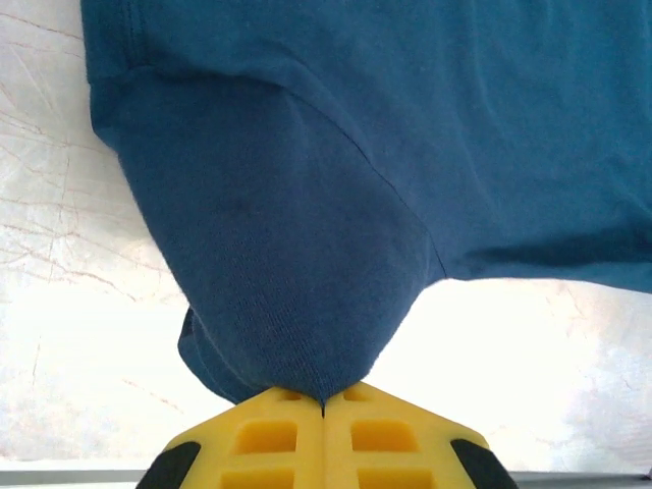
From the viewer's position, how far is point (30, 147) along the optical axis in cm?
13.7

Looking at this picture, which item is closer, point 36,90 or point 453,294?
point 36,90

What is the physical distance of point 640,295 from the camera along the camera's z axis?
415 mm

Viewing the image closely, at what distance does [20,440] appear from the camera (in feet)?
0.523

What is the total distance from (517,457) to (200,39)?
1.390 feet

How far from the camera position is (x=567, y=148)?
0.914ft

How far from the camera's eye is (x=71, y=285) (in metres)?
0.154

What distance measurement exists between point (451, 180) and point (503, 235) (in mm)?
67

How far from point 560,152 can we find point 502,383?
18.5 cm

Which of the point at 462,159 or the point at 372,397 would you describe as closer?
the point at 372,397

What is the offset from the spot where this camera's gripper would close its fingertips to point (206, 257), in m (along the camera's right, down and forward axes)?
(-0.031, -0.032, 0.014)

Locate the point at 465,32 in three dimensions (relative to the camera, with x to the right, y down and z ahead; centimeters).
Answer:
(7.6, -11.2, 20.7)

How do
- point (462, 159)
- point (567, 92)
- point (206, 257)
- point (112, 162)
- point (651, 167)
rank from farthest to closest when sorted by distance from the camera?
1. point (651, 167)
2. point (567, 92)
3. point (462, 159)
4. point (112, 162)
5. point (206, 257)

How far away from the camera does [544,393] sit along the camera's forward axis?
0.365m

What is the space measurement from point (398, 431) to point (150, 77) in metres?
0.144

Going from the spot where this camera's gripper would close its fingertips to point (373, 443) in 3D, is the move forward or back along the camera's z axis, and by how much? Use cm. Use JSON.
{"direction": "back", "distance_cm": 2.0}

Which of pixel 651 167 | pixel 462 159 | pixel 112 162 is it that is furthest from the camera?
pixel 651 167

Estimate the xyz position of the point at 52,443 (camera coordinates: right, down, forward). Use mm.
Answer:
(-112, 83, 166)

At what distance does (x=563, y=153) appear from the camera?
0.277 meters

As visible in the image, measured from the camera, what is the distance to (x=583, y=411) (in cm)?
41.8

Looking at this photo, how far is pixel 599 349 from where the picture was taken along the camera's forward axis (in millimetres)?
399

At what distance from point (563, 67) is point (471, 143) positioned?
92mm

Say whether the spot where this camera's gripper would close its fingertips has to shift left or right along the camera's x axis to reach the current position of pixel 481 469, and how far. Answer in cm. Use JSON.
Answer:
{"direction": "right", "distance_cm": 2.2}

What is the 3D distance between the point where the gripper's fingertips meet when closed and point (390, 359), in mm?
168

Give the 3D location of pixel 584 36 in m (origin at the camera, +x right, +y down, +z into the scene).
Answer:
(0.173, -0.137, 0.259)

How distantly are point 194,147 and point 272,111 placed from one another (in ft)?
0.111

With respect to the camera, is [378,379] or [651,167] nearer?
[378,379]
